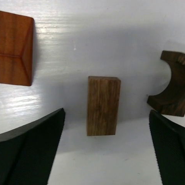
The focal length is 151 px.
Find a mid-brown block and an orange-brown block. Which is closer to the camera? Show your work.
Mid-brown block: at (103, 105), depth ≈ 14.5 cm
Orange-brown block: at (10, 46), depth ≈ 10.5 cm
Compare the depths: 10.5 < 14.5
Closer to the camera: orange-brown block
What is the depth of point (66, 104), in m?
0.151
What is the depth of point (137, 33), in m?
0.144
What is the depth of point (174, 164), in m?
0.088
